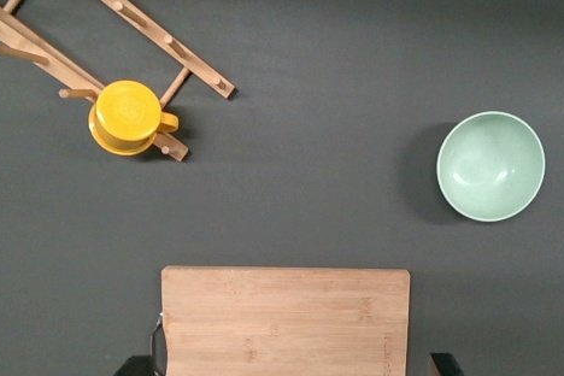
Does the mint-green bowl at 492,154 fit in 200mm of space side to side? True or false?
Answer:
True.
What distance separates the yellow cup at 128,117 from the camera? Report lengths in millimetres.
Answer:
Estimated at 500mm.
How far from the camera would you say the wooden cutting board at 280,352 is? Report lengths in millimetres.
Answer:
Its depth is about 636mm.
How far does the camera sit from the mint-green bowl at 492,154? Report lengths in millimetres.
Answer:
I'd estimate 611mm.
